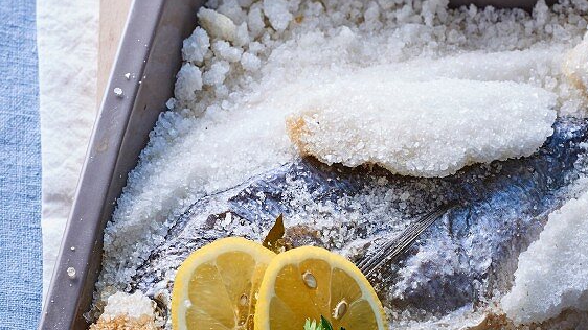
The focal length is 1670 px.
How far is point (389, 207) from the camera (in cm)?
62.3
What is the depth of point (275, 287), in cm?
58.6
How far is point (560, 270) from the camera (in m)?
0.606
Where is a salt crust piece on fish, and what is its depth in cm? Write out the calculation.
Location: (422, 124)
Edges: (288, 126), (552, 119)
Apparent size = √((552 - 288)² + (126 - 119)²) = 264 px
Actual size ≈ 9.9 cm
Depth = focal length × actual size / apparent size = 1670 × 9.9 / 264 = 62.6 cm
